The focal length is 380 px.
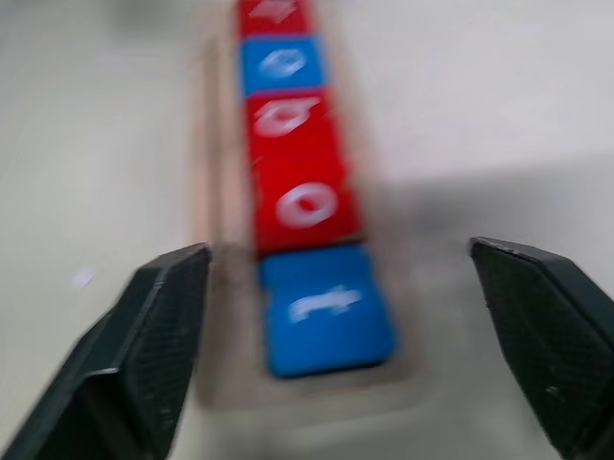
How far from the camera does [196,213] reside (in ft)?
0.38

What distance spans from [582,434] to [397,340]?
0.139ft

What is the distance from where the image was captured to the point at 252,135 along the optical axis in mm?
123

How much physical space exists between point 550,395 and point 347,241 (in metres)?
0.06

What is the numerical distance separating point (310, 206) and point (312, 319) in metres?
0.03

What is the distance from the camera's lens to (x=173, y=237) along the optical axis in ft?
0.37

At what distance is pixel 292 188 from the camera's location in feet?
0.36

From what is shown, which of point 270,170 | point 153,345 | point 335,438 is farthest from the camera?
point 270,170

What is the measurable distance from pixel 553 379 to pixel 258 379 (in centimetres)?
6.1

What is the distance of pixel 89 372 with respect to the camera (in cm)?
5.6

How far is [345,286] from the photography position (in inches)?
3.78

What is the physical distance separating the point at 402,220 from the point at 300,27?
9.0 cm

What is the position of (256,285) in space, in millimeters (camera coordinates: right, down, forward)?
(-12, 15, 102)

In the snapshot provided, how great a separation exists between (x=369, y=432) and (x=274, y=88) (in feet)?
0.36

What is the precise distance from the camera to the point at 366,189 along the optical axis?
0.12 m

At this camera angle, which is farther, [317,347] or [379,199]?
[379,199]

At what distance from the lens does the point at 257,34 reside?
5.81 inches

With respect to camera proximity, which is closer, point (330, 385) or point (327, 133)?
point (330, 385)

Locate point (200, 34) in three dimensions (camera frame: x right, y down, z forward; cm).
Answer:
(-4.1, -7.9, 15.4)

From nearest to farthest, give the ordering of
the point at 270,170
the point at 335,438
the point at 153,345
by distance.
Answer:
the point at 153,345, the point at 335,438, the point at 270,170

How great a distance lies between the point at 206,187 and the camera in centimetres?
11.9

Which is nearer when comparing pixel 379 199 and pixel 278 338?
pixel 278 338

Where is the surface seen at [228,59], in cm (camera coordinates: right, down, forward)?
(-2.9, -6.6, 14.7)
